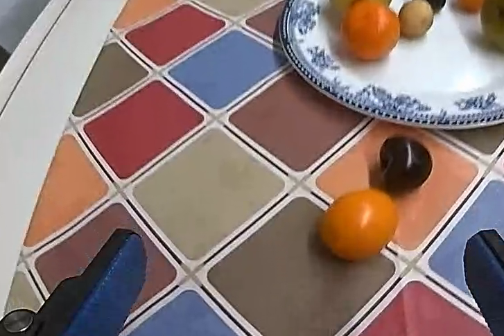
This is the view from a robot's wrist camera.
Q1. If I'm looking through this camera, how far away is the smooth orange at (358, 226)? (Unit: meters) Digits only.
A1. 0.182

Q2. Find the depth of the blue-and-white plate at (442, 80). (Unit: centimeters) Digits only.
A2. 27.0

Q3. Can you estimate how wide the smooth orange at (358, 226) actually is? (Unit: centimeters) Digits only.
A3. 3.7

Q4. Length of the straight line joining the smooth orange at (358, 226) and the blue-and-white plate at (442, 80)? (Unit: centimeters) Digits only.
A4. 13.2

